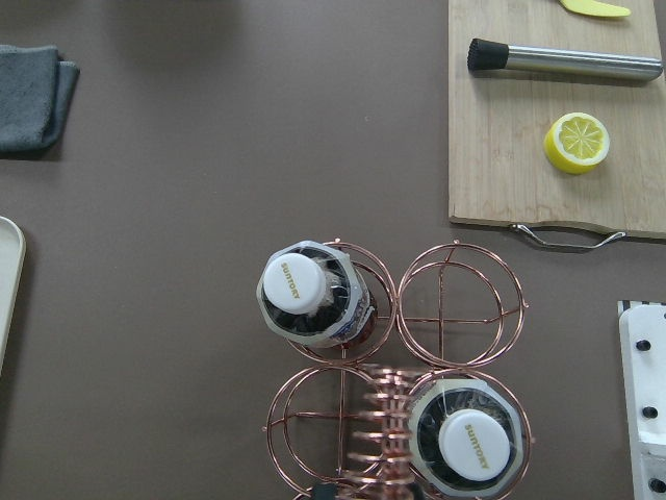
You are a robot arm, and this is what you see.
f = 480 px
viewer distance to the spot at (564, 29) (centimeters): 56
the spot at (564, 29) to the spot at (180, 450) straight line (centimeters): 61
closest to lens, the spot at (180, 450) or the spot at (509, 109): spot at (180, 450)
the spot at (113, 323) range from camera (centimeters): 45
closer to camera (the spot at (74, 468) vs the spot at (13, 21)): spot at (74, 468)
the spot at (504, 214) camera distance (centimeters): 48
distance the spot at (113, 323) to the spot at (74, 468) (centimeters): 13
